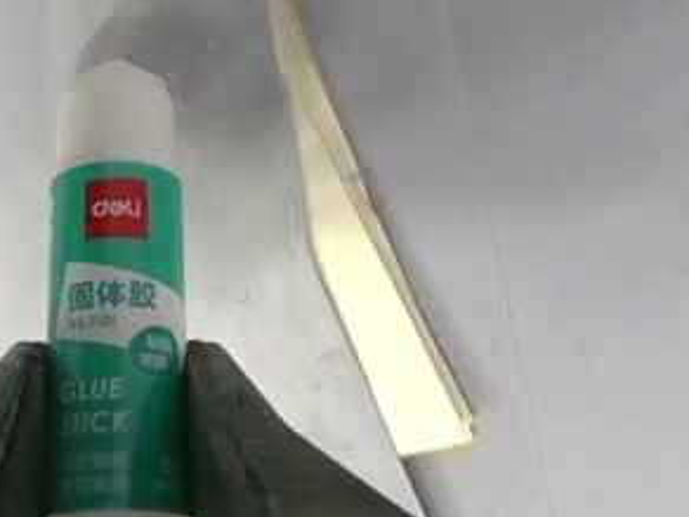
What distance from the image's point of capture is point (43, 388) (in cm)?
12.5

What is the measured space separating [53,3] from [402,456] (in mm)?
105

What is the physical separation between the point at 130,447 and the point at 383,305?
0.07 meters

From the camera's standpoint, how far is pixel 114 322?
0.13m

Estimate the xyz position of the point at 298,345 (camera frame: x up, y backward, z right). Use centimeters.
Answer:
(-1.6, -18.5, -0.9)

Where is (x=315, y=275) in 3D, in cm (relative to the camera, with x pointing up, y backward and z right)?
(-0.3, -17.7, -0.6)

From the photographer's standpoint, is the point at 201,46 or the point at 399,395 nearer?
the point at 201,46

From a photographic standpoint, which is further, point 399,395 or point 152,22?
point 399,395

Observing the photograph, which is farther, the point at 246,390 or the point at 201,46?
the point at 201,46

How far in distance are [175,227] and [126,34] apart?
0.03 metres

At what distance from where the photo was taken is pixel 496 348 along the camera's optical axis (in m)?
0.19

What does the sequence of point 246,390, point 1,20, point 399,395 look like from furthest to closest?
point 399,395
point 1,20
point 246,390

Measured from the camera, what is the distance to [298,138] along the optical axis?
16.4cm

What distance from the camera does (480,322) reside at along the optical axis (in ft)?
0.60

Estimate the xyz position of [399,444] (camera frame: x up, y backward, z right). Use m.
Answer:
(-0.034, -0.197, 0.009)

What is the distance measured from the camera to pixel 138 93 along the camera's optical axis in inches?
5.68

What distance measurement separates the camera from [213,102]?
16.1 centimetres

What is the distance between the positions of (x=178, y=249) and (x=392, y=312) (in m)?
0.05

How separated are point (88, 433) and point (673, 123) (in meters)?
0.10

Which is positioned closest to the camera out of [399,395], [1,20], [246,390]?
[246,390]

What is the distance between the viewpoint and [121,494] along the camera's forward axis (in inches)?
4.80

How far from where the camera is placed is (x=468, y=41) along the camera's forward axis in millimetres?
157
